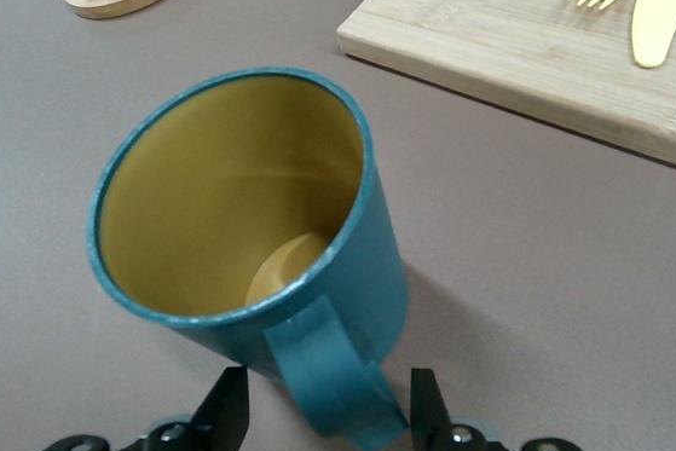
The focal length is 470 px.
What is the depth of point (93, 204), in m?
0.13
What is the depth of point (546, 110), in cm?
22.2
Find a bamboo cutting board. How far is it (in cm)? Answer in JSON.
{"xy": [472, 17], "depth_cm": 25.3}
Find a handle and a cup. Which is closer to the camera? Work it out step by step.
Handle: pixel (341, 389), depth ≈ 10.7 cm
Cup: pixel (241, 232), depth ≈ 19.3 cm
Depths: 10.7 < 19.3
Answer: handle
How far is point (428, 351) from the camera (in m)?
0.19
